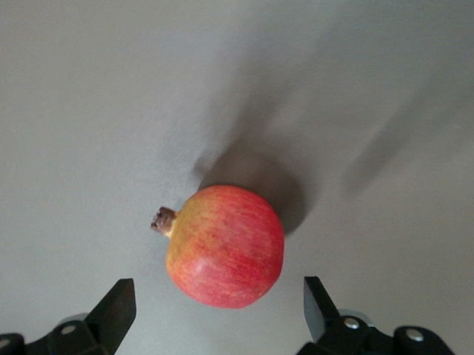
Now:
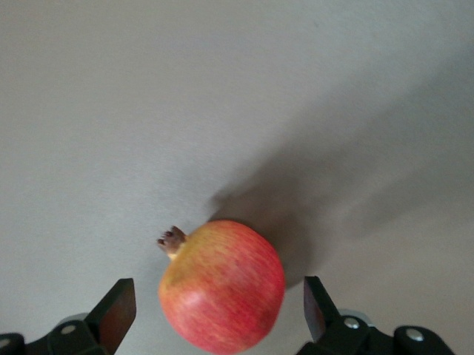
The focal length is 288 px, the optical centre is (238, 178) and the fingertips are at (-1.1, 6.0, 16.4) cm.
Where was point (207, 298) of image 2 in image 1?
[206, 262]
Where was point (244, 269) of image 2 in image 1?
[234, 226]
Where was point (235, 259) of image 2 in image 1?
[223, 219]
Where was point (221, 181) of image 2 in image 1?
[197, 150]
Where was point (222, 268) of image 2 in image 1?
[212, 231]
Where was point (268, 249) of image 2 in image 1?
[255, 201]
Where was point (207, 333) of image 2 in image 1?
[218, 292]
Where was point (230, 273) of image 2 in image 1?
[221, 233]
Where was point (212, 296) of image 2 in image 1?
[210, 259]
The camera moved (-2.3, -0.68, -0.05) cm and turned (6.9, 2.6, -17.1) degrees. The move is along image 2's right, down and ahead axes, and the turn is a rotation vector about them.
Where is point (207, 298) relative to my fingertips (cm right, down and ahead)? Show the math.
Same point in image 1: (206, 262)
Lens distortion: small
Corrected for the turn = (206, 262) rotated by (-6.9, -2.6, 17.1) degrees = (161, 285)
Shift in x = 161 - 207 = -46 px
Pixels from centre = 161 - 238 = -77 px
Depth = (focal length × move right - pixels from centre × move ahead) / shift = (288 × (-2.3) - (-77) × (-0.05)) / (-46) = (-662.4 - 3.85) / (-46) = -666.25 / (-46) = 14.5 cm
Right of the camera = (x - centre x) × depth / focal length = (207 - 238) × 14.5 / 288 = -1.6 cm
Down from the camera = (y - centre y) × depth / focal length = (298 - 178) × 14.5 / 288 = 6.0 cm
From the fingertips = (right, down, depth) - fingertips = (-1.6, 6.0, 14.5) - (-1.1, 6.0, 16.4) = (-0.5, 0.0, -1.9) cm
Between the fingers? yes
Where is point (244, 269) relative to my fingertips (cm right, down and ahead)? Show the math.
Same point in image 1: (234, 226)
Lens distortion: small
Corrected for the turn = (234, 226) rotated by (-6.9, -2.6, 17.1) degrees = (201, 257)
Shift in x = 201 - 244 = -43 px
Pixels from centre = 201 - 238 = -37 px
Depth = (focal length × move right - pixels from centre × move ahead) / shift = (288 × (-2.3) - (-37) × (-0.05)) / (-43) = (-662.4 - 1.85) / (-43) = -664.25 / (-43) = 15.4 cm
Right of the camera = (x - centre x) × depth / focal length = (244 - 238) × 15.4 / 288 = 0.3 cm
Down from the camera = (y - centre y) × depth / focal length = (269 - 178) × 15.4 / 288 = 4.9 cm
From the fingertips = (right, down, depth) - fingertips = (0.3, 4.9, 15.4) - (-1.1, 6.0, 16.4) = (1.4, -1.1, -1.0) cm
Between the fingers? maybe
